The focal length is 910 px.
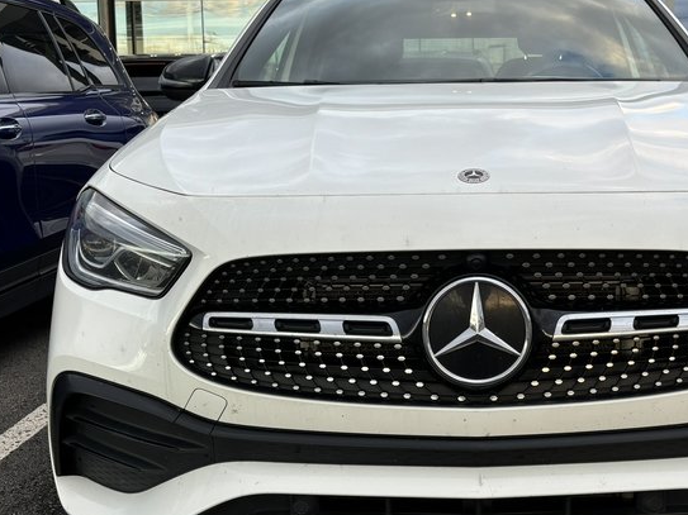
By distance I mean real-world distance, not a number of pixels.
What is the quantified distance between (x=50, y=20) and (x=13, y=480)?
290 centimetres

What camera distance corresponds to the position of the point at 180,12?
24096mm

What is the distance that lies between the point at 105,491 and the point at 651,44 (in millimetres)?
2354

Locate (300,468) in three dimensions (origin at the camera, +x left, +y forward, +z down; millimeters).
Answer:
(80, 1831, 412)

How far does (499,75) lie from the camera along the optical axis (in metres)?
3.09

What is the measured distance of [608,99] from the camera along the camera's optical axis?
259cm

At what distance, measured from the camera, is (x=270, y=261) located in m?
1.89

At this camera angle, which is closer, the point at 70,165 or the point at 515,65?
the point at 515,65

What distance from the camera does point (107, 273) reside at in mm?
2076

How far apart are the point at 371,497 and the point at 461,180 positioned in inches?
26.3

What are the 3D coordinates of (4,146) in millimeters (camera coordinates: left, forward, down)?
(1478, 4191, -496)

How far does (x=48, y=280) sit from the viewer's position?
4620 millimetres

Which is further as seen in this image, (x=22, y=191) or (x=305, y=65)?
(x=22, y=191)

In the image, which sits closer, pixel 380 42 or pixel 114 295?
pixel 114 295

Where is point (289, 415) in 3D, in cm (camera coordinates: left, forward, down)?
(10, 185, 31)

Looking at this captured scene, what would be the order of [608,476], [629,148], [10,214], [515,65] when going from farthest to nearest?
[10,214]
[515,65]
[629,148]
[608,476]

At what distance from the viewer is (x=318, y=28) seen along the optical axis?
342 centimetres

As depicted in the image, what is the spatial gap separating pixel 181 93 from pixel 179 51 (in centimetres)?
2120

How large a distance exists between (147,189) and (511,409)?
3.11 feet

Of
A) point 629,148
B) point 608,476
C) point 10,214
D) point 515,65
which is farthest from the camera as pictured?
point 10,214

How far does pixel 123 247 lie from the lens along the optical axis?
2057mm

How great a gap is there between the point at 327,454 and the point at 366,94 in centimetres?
131

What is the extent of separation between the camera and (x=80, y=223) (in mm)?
2192
